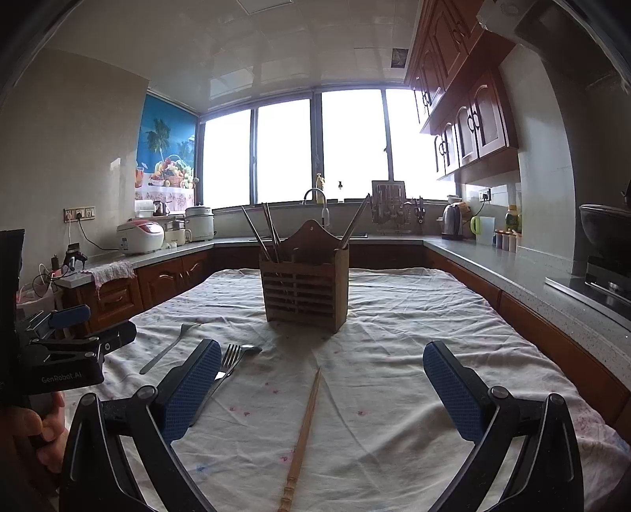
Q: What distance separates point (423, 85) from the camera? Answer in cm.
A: 131.3 cm
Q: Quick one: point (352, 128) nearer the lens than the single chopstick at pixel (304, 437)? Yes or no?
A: No
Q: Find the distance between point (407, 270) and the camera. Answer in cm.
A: 73.1 cm
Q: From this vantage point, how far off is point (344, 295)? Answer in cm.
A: 42.1 cm
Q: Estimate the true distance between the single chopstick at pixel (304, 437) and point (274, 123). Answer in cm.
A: 260.0 cm
